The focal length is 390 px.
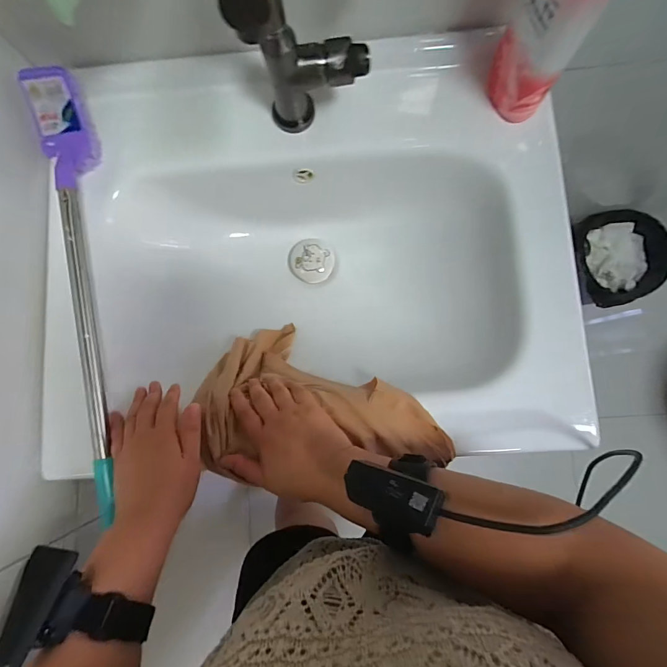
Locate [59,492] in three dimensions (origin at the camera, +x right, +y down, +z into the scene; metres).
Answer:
(-0.337, 0.196, 0.476)

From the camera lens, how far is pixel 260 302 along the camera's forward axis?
0.588 meters

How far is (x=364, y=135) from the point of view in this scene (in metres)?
0.533

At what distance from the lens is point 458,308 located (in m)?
0.522

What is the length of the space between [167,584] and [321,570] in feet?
2.053

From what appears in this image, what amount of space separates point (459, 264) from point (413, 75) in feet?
0.795

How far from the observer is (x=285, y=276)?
593 mm

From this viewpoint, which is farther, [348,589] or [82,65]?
[82,65]

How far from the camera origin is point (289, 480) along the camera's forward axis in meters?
0.378

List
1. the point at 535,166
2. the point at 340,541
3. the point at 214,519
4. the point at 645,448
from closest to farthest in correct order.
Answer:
1. the point at 340,541
2. the point at 535,166
3. the point at 214,519
4. the point at 645,448

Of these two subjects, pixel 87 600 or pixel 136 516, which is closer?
pixel 87 600

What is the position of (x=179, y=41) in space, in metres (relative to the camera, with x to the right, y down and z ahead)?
(-0.179, -0.340, 0.450)

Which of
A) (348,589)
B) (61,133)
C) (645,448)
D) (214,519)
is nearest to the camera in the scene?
(348,589)

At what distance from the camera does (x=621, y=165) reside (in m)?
1.192

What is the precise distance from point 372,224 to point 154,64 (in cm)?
33.7

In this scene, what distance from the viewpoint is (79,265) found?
0.422m

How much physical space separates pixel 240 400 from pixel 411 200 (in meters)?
0.362

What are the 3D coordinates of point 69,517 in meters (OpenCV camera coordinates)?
(-0.328, 0.229, 0.481)

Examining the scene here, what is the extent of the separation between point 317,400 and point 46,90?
0.449m

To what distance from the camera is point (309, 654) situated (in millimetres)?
215

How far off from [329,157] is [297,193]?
6.6 cm

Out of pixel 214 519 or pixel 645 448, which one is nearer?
pixel 214 519

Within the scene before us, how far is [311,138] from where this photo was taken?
522mm
